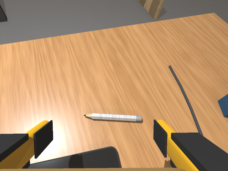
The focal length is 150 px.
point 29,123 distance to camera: 23.5 centimetres
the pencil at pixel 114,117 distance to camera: 24.7 centimetres
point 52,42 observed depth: 33.8 centimetres
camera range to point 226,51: 39.2 centimetres
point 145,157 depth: 22.7 centimetres
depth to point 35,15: 139.5 centimetres
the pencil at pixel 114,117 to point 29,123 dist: 13.4 centimetres
